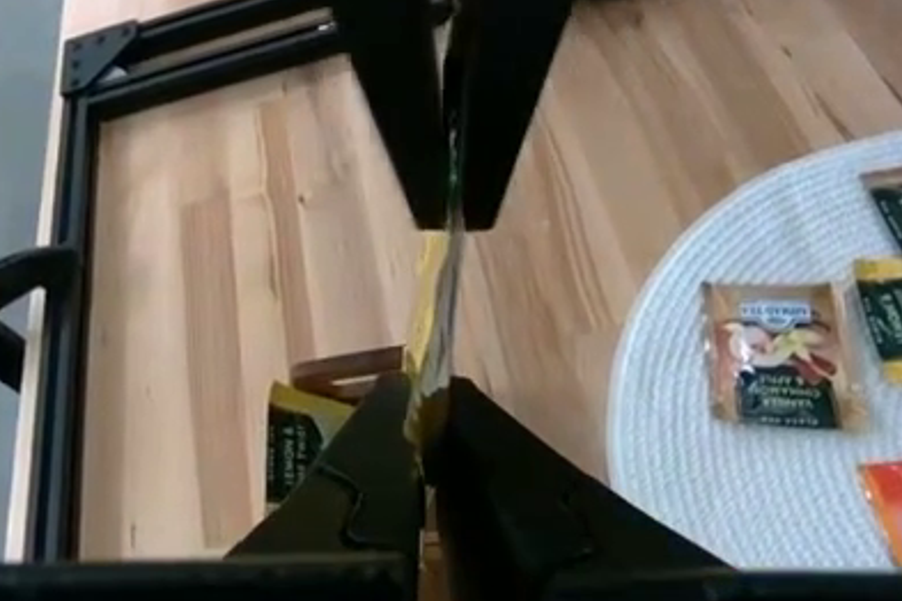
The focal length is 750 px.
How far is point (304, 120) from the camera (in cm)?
51.2
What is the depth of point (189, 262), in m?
0.473
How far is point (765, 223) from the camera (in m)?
0.398
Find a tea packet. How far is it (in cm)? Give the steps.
Position in the image: (779, 358)
Endpoints: (710, 355), (850, 355)
Apparent span = 850 - 710 = 140 px
Physical span ~ 6.3 cm
Distance = focal length * physical span / apparent span = 750 * 6.3 / 140 = 33.8 cm
